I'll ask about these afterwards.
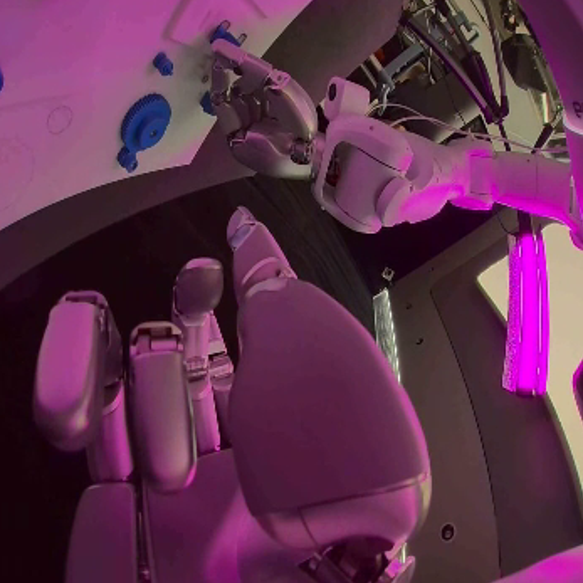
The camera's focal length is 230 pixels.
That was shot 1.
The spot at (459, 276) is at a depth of 2.14 m.
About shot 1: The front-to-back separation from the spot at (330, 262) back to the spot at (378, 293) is 0.71 m.
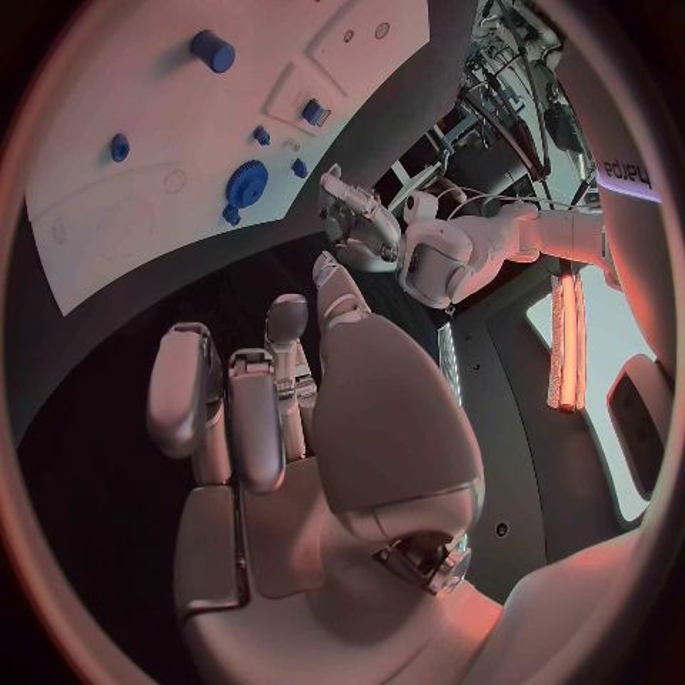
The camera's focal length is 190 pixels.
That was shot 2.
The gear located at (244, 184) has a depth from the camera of 0.19 m.
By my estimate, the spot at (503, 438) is 1.04 m from the camera.
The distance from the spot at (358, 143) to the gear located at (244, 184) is 0.27 m.
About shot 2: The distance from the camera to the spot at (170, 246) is 0.18 m.
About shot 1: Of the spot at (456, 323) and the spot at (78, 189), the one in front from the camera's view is the spot at (78, 189).
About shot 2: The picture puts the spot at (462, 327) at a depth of 2.31 m.
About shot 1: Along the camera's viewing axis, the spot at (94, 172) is 0.18 m out.
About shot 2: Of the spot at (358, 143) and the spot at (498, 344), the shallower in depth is the spot at (358, 143).
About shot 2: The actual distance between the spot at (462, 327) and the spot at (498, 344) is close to 0.70 m.
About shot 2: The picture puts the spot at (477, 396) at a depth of 1.46 m.
